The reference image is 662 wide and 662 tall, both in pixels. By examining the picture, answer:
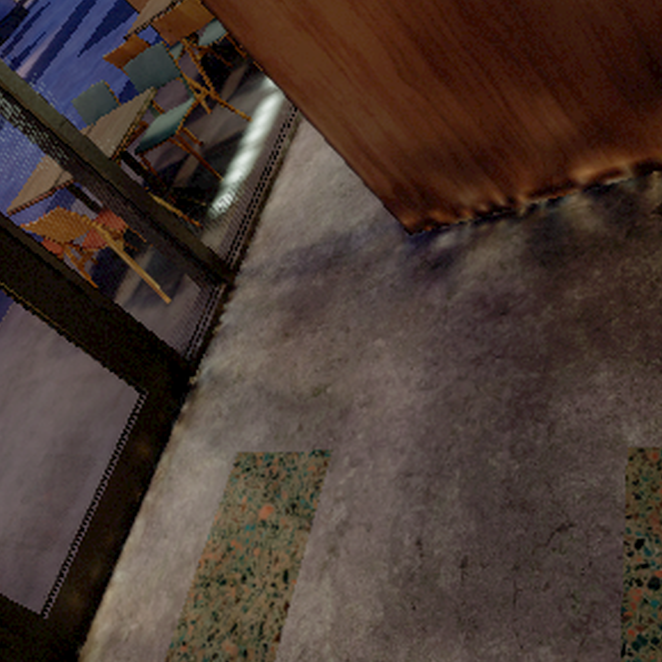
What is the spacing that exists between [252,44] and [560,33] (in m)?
1.01

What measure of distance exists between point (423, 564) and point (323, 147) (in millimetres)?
2527

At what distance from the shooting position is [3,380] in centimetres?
508

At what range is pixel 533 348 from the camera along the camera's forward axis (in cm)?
250

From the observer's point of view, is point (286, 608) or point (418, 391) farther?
point (418, 391)

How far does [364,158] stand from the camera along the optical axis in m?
2.87

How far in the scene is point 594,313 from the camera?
2.44 metres

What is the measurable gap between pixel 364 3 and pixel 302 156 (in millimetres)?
1974

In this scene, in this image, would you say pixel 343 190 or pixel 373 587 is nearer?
pixel 373 587

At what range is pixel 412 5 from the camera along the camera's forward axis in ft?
7.34

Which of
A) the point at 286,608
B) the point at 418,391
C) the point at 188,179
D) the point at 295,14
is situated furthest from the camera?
the point at 188,179

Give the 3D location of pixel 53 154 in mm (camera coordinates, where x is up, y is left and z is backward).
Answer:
(848, 1324, -3238)

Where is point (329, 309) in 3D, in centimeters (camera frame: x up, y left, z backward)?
(12, 3, -325)

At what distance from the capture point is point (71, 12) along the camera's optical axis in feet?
60.8

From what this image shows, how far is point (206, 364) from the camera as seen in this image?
359 cm

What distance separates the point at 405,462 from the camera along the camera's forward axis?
2549 millimetres

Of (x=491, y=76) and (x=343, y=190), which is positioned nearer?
(x=491, y=76)

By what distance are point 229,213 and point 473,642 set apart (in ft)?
9.53

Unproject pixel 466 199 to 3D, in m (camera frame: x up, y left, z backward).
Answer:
(0.53, -0.51, -2.93)

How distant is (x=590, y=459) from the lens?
2.19 metres

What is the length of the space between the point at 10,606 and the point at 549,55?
2723 mm

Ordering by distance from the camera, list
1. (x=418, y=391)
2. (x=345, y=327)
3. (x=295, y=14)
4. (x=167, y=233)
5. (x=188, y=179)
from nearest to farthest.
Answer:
(x=295, y=14)
(x=418, y=391)
(x=345, y=327)
(x=167, y=233)
(x=188, y=179)

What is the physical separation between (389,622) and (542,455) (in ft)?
2.12
